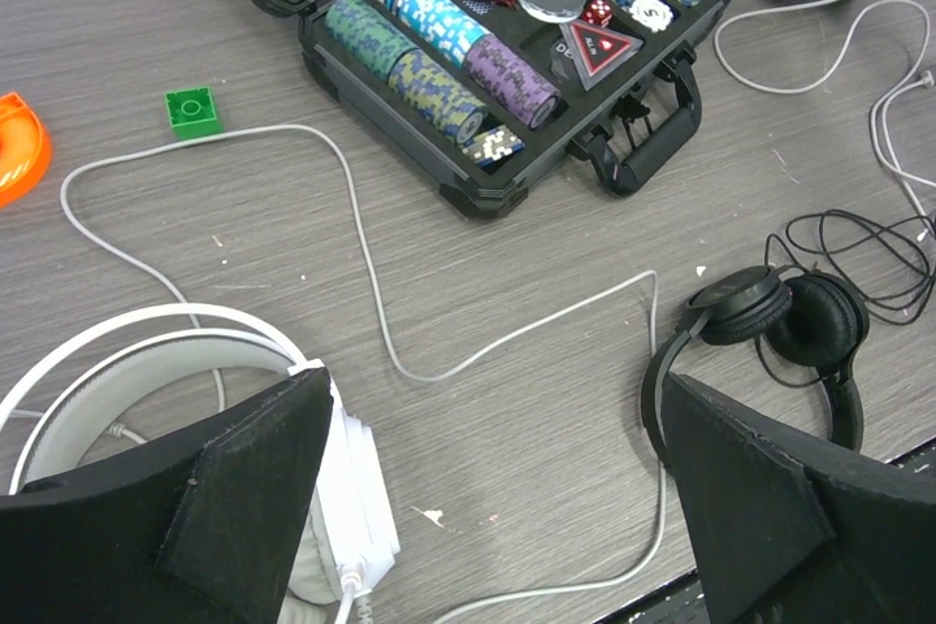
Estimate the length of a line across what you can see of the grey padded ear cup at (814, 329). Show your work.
Physical span ≈ 6.4 cm
Opposite edges: (801, 364), (833, 284)
Span in pixels = sqrt((833 - 801)^2 + (364 - 284)^2) = 86 px
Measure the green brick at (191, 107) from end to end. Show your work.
Physical span ≈ 3.7 cm
Opposite edges: (188, 89), (198, 136)
Span in pixels = sqrt((198 - 188)^2 + (136 - 89)^2) = 48 px
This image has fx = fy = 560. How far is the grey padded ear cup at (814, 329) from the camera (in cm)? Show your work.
Distance from the camera = focal length * physical span / span in pixels = 560 * 6.4 / 86 = 41.7 cm
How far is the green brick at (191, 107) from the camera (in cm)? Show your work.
Distance from the camera = focal length * physical span / span in pixels = 560 * 3.7 / 48 = 43.2 cm
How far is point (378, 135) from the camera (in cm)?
45.2
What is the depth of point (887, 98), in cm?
56.0
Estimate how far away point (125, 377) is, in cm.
32.2
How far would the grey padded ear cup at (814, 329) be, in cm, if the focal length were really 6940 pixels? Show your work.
Distance from the camera = focal length * physical span / span in pixels = 6940 * 6.4 / 86 = 516.5 cm
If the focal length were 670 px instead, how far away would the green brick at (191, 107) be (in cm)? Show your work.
Distance from the camera = focal length * physical span / span in pixels = 670 * 3.7 / 48 = 51.6 cm
